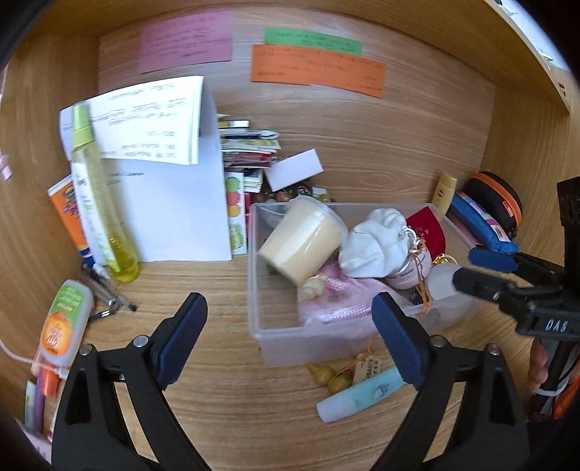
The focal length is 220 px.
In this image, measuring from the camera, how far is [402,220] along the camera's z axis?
0.214 metres

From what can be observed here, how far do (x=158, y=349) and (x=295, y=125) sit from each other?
0.328 meters

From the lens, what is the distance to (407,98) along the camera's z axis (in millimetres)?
294

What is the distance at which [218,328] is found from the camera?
197 millimetres

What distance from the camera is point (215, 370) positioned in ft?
0.525

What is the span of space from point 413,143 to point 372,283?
12.13 inches

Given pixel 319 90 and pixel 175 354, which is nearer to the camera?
pixel 175 354

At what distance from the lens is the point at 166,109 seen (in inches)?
5.09

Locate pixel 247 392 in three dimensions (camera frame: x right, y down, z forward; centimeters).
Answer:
(-3.5, 13.0, 14.8)

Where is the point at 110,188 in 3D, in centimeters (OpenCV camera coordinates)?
(-21.4, -5.4, 19.7)

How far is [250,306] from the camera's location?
139 mm

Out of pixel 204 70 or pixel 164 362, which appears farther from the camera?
pixel 204 70

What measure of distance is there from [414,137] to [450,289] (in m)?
0.284

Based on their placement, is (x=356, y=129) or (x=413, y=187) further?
(x=413, y=187)

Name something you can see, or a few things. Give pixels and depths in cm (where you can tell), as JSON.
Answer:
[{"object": "wooden desk", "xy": [217, 289], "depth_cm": 23.7}, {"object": "clear rectangular plastic bin", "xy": [256, 275]}]

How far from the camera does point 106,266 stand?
0.771ft

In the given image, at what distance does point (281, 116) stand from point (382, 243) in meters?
0.233

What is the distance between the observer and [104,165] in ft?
0.584
